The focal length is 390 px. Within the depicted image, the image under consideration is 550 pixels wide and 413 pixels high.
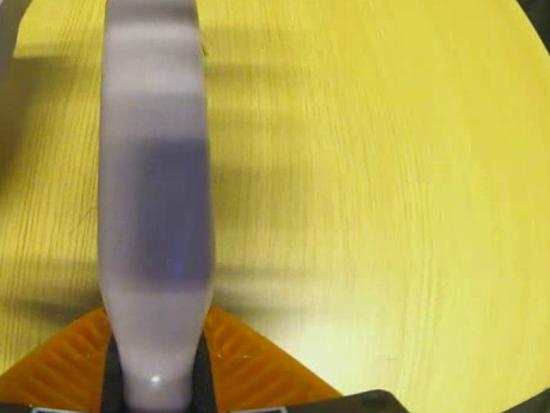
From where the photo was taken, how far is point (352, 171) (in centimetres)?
19.9

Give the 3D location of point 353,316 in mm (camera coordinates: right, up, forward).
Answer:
(43, -63, 186)

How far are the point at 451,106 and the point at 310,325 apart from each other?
17.1cm

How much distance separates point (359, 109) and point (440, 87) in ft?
0.233

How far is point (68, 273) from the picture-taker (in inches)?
6.39

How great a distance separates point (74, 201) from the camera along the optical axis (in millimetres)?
168

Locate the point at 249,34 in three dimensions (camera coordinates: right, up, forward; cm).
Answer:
(-0.9, 11.2, 20.2)

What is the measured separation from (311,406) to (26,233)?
0.524 ft

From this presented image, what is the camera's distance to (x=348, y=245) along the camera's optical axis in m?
0.192

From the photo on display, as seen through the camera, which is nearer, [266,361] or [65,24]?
[266,361]

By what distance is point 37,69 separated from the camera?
17.4cm

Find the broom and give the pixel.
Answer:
(154, 179)

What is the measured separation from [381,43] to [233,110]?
11.6 cm

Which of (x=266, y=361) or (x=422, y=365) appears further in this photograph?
(x=422, y=365)

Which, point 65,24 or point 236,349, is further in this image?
point 65,24

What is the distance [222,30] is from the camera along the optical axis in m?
0.199

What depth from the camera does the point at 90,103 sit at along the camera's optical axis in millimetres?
178

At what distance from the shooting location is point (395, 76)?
21.8cm
